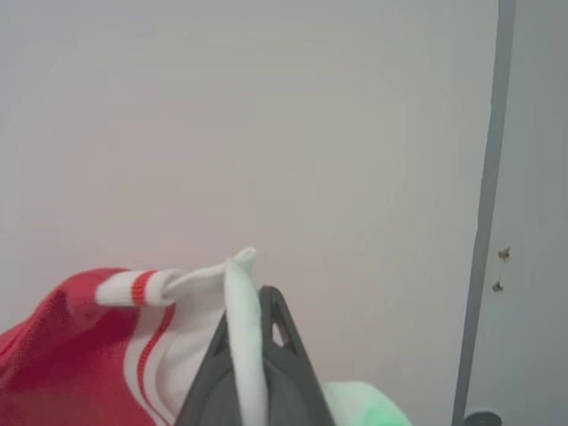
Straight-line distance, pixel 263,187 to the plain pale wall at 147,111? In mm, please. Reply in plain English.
As the crow flies, pixel 263,187 to the plain pale wall at 147,111 is 118 mm.
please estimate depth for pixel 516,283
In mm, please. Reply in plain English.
The camera is separated from pixel 516,283 by 377 mm.
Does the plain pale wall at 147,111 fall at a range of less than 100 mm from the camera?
no
